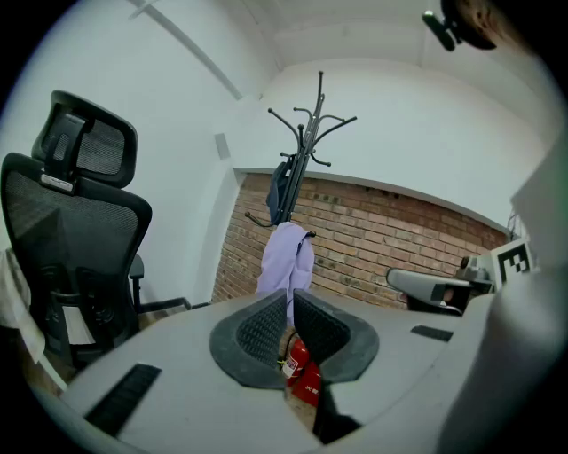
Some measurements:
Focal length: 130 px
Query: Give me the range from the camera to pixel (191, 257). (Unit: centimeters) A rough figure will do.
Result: 102 cm
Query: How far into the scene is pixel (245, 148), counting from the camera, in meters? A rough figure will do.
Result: 1.04 m
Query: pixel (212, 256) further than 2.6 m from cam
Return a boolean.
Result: false
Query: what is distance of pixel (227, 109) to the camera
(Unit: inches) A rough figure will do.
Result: 37 in
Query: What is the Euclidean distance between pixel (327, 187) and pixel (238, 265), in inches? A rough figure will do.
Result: 36 in
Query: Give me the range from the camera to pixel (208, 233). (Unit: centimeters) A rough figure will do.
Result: 102 cm
